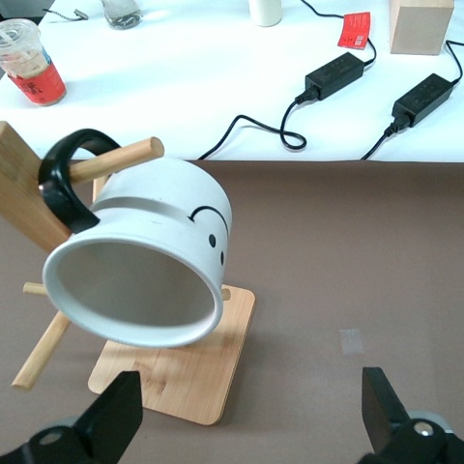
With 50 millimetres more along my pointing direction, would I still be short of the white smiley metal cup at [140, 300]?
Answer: Yes.
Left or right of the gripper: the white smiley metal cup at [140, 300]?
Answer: left
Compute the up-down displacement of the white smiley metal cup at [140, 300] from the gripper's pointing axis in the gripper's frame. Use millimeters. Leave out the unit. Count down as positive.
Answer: -13
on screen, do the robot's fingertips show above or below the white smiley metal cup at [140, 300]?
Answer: Below.
